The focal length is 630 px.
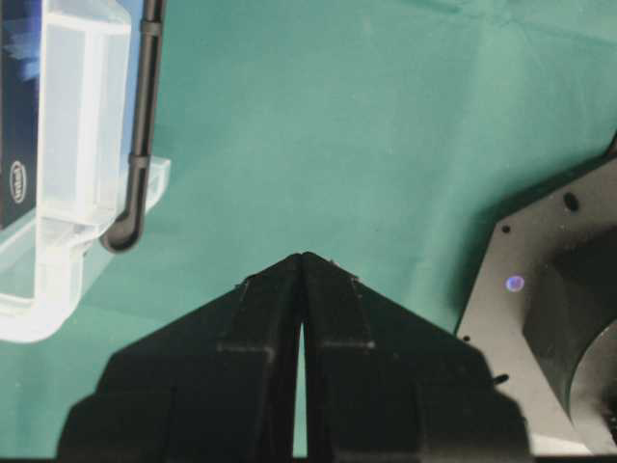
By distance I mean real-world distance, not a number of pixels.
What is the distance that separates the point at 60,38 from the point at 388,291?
0.272 m

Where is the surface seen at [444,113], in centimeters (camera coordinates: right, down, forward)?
(8.2, -7.6, 36.7)

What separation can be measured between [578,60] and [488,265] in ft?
0.433

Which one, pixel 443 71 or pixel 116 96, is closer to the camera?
pixel 116 96

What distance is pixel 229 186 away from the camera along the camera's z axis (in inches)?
15.60

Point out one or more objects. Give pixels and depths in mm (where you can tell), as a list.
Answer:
- black cable (145, 115)
- base plate (525, 279): 401 mm

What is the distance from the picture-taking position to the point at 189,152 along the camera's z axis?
387mm

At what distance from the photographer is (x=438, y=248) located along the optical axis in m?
0.405

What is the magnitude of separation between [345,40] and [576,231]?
18.0 centimetres

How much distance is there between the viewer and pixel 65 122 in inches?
9.00

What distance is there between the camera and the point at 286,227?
0.407 meters

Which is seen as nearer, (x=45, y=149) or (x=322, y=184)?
(x=45, y=149)

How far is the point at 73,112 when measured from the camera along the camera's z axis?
8.99 inches

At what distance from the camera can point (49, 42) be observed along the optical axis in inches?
8.42

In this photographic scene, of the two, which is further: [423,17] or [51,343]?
[51,343]

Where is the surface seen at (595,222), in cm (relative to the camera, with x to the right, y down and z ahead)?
(17.4, -1.3, 37.7)

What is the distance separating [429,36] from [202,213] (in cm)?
17.5

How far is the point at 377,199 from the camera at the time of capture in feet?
1.295
